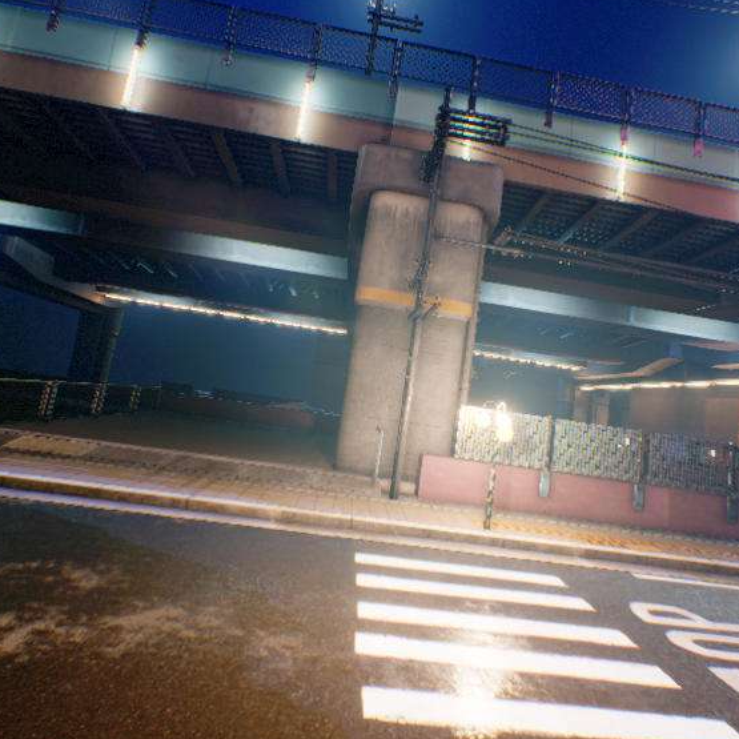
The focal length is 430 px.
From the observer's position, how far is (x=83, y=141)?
14715mm

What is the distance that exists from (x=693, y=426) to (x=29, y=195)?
4403cm

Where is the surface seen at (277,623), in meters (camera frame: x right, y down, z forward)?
(-0.89, 2.49, 4.39)

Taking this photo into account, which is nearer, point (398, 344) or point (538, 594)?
point (538, 594)

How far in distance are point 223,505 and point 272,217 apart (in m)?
11.5

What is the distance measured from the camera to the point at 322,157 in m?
13.5

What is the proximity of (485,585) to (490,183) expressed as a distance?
10333 mm

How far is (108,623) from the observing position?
4046 millimetres

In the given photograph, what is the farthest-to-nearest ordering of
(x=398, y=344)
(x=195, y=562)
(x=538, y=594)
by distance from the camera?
(x=398, y=344) → (x=538, y=594) → (x=195, y=562)

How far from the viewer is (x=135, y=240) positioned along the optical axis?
68.5ft

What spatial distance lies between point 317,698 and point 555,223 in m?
15.9

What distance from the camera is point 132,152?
14.6 m

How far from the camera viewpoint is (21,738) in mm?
2783

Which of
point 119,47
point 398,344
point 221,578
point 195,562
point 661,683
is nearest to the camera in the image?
point 661,683

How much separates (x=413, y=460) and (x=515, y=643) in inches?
269

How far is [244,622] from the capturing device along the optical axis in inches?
171

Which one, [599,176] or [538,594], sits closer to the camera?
[538,594]

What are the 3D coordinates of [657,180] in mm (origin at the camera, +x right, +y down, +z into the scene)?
(9218, -6068, 12954)

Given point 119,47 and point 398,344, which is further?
point 119,47

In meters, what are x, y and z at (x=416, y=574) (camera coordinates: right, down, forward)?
(0.67, 2.84, 6.08)

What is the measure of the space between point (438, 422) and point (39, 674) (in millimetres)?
9234

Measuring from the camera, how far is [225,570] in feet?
17.8

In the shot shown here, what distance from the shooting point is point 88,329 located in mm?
41063
